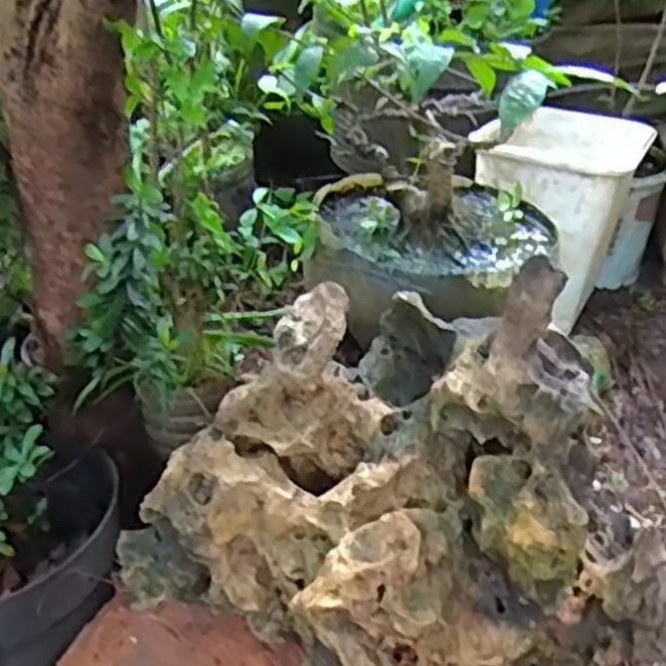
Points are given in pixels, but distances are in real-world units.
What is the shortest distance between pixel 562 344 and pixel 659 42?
742mm

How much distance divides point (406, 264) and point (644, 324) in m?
0.57

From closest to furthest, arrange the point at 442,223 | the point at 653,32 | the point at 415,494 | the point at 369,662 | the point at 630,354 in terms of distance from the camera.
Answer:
the point at 369,662, the point at 415,494, the point at 442,223, the point at 630,354, the point at 653,32

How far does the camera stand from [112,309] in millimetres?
553

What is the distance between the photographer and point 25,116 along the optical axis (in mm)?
543

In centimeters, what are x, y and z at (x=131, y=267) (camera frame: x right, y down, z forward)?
(-14.0, -4.5, 54.5)

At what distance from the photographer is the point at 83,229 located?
0.59 metres

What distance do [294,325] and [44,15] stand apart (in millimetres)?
255

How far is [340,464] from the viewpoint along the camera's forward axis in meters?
0.58

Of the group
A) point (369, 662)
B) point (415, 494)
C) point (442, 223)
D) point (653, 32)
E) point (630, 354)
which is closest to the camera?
point (369, 662)

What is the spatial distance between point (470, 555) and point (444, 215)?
0.32 m

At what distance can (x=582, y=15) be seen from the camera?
1.20m

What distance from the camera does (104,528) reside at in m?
0.60

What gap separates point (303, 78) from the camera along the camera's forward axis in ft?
2.06

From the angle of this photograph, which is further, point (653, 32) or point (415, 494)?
point (653, 32)

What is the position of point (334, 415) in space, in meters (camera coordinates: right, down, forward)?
(0.001, 0.060, 0.564)

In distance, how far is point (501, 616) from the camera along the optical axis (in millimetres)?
554

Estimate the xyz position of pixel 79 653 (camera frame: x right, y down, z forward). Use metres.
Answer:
(-0.191, 0.242, 0.588)

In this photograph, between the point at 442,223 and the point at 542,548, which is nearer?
the point at 542,548

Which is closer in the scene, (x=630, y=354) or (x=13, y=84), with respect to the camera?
(x=13, y=84)

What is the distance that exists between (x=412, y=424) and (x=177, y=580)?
203 mm

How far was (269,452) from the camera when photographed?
1.747 ft

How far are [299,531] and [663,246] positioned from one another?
0.90 meters
